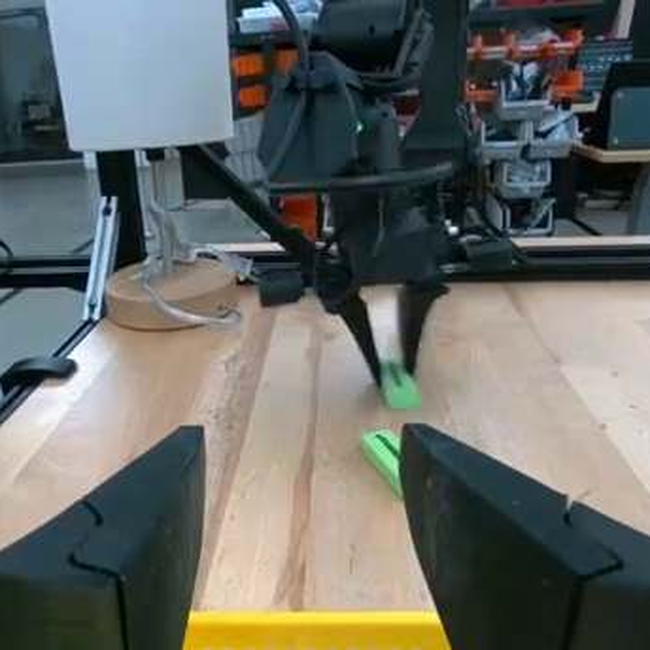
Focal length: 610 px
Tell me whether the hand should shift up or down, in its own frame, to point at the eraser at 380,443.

down

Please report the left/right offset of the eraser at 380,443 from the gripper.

7.5 cm right

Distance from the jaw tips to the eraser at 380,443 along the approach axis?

~23.8 cm

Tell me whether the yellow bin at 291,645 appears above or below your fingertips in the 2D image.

below

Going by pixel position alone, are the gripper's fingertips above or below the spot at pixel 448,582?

above

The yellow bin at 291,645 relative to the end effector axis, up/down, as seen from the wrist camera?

11.0 cm down

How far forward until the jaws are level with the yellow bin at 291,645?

~5.9 cm

